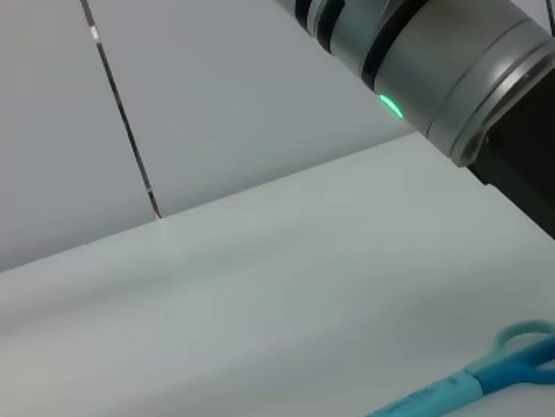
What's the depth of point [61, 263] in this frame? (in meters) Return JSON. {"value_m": 0.814}
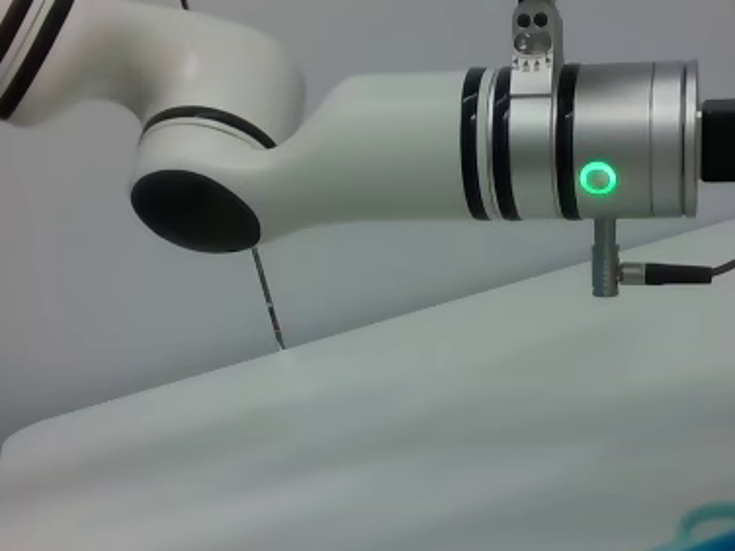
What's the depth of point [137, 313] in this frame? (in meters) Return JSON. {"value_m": 0.858}
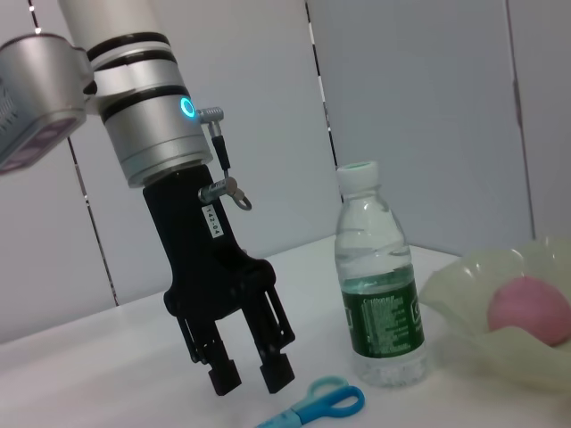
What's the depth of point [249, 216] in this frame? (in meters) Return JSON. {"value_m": 0.880}
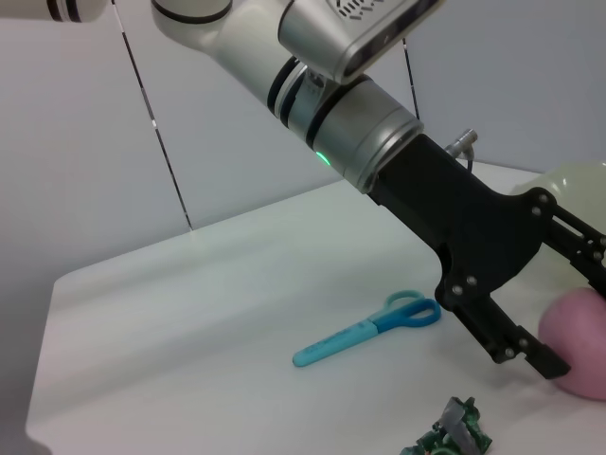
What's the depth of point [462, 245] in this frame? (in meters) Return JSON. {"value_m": 0.308}
